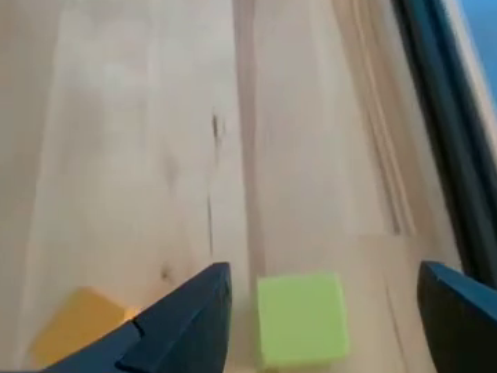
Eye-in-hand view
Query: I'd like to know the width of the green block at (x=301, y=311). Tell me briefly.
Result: About 3.0 cm across.
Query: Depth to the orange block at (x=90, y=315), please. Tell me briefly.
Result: That's 15.6 cm.
